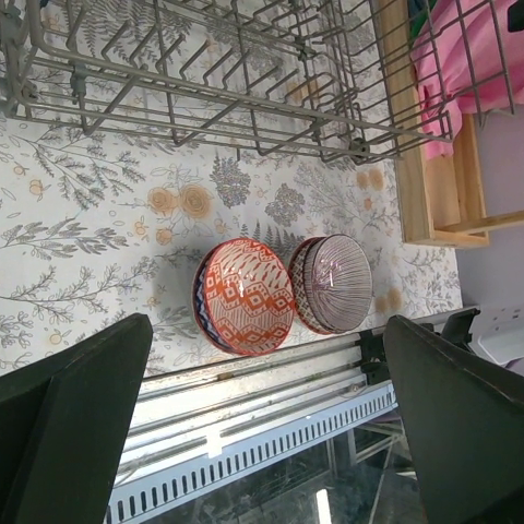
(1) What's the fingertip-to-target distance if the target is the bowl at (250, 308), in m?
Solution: The gap is 0.324 m.
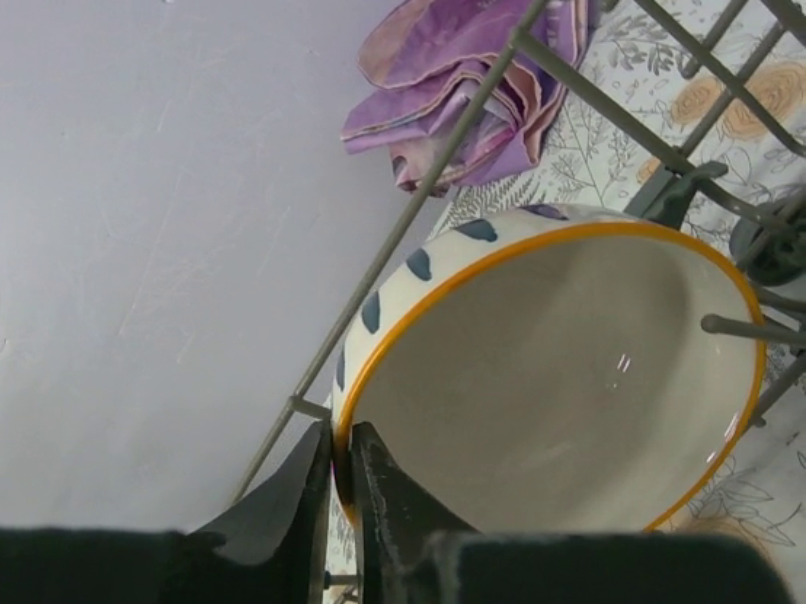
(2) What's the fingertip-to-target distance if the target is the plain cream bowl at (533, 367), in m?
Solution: The gap is 0.062 m.
